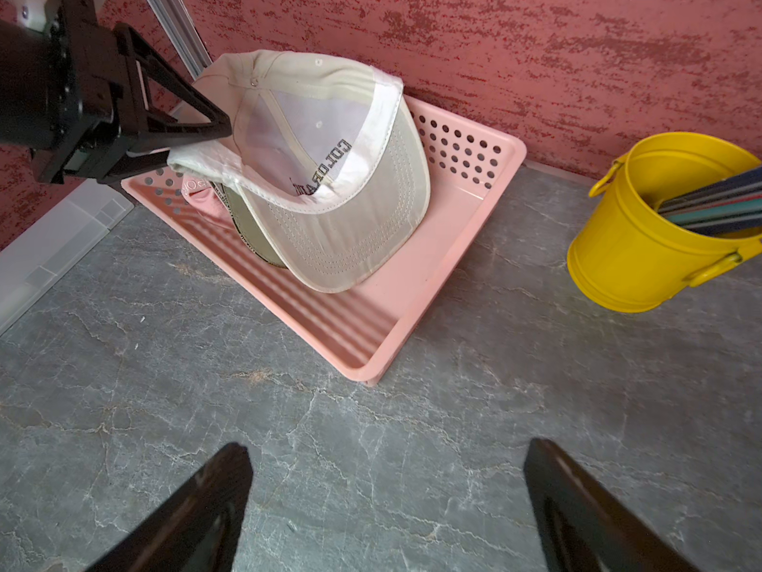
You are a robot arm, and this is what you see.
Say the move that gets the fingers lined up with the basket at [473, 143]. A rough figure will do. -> 9 centimeters to the right and 5 centimeters up to line up with the basket at [473, 143].
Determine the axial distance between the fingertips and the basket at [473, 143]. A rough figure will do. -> Close to 29 centimeters.
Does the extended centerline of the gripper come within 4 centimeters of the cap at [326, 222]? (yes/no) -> no
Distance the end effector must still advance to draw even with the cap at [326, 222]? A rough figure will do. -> Looks like 23 centimeters.
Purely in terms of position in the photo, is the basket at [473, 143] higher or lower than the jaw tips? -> In the photo, the basket at [473, 143] appears higher than the jaw tips.
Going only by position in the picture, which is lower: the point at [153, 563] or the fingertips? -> The point at [153, 563] is lower in the picture.
